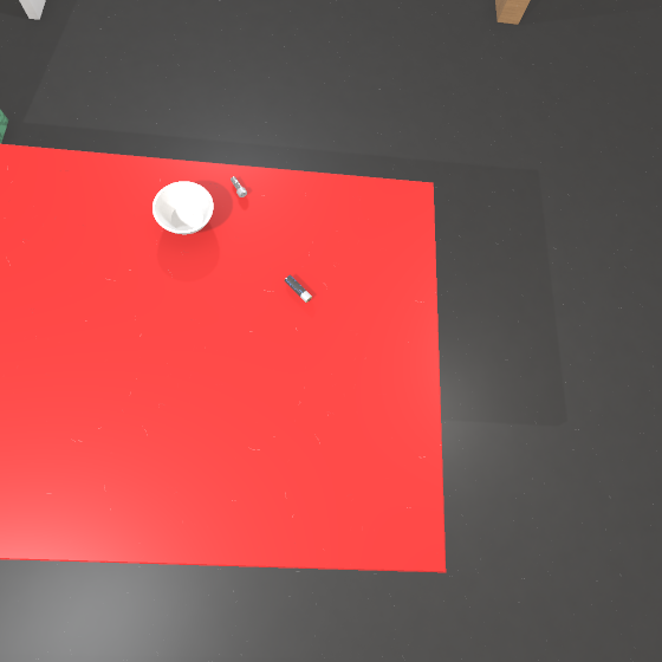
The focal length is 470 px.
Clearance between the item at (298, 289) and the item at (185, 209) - 6 inches
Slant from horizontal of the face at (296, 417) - 0 degrees
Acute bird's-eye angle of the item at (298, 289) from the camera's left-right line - 45 degrees
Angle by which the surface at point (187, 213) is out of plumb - 90 degrees
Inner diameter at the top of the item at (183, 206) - 3 inches
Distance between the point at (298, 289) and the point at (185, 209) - 9 inches
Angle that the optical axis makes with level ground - 71 degrees
